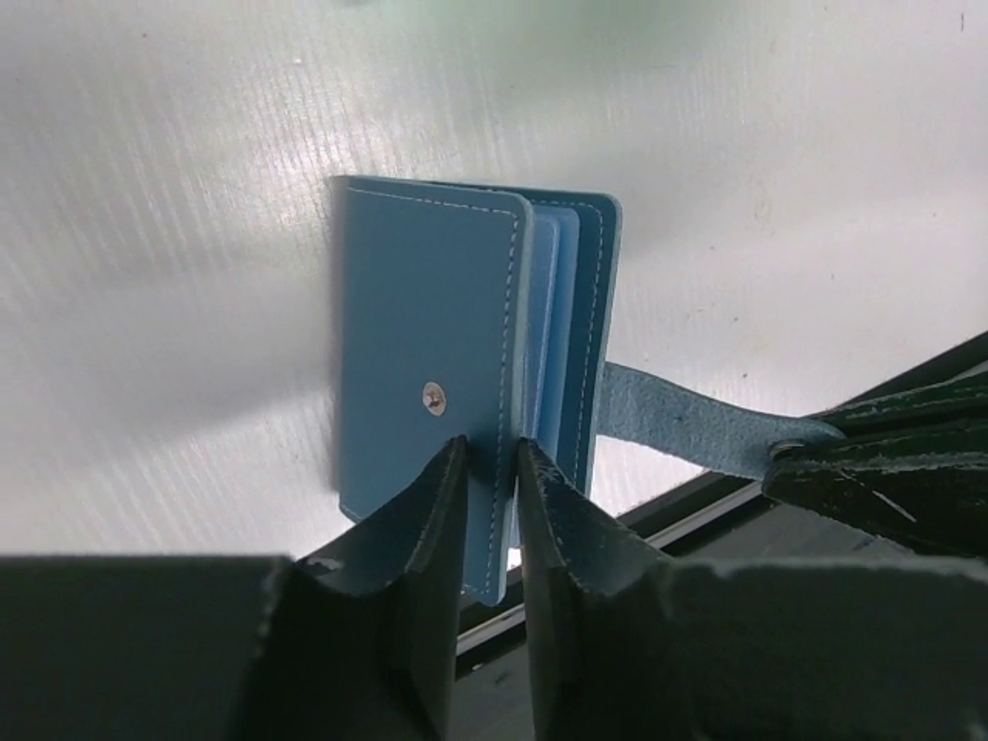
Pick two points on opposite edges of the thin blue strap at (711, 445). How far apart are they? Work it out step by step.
Physical size: about 1.7 cm
Edge pixels: (705, 469), (723, 403)
Apparent size = sqrt((723 - 705)^2 + (469 - 403)^2) = 68 px
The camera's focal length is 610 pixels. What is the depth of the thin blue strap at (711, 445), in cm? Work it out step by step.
Depth = focal length * physical size / apparent size = 610 * 1.7 / 68 = 15.2 cm
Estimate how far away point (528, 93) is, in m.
0.189
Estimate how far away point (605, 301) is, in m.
0.151
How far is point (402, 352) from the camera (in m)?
0.162
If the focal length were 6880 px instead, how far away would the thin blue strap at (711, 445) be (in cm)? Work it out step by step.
Depth = focal length * physical size / apparent size = 6880 * 1.7 / 68 = 172.0 cm
